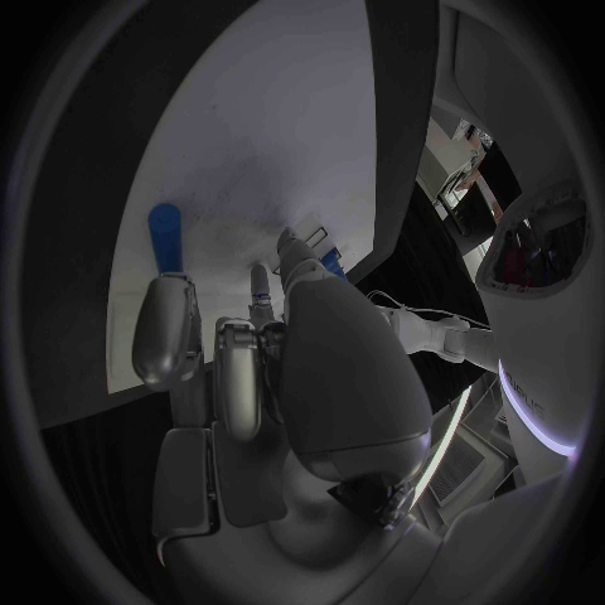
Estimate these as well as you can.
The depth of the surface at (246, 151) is 64 millimetres.
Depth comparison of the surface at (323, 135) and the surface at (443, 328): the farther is the surface at (443, 328).
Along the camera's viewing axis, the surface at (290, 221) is 123 millimetres out.
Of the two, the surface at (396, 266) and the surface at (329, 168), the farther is the surface at (396, 266).
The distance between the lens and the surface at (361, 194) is 140 millimetres.
